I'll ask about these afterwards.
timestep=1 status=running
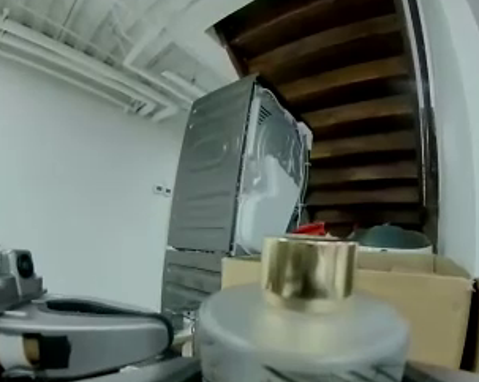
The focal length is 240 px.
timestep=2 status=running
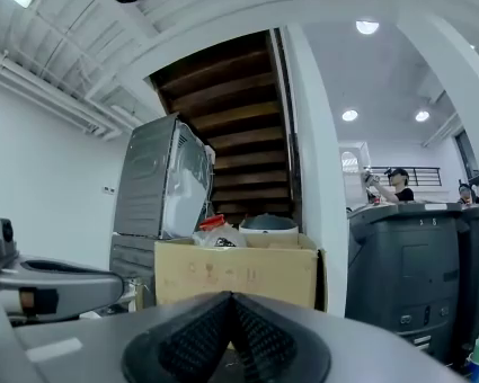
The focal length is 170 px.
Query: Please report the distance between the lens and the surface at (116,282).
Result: Around 0.12 m
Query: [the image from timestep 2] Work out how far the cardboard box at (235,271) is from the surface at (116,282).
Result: Around 0.35 m
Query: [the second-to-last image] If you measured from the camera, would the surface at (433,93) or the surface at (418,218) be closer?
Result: The surface at (433,93)
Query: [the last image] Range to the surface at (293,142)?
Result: Around 2.20 m
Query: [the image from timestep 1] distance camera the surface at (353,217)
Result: Around 2.29 m
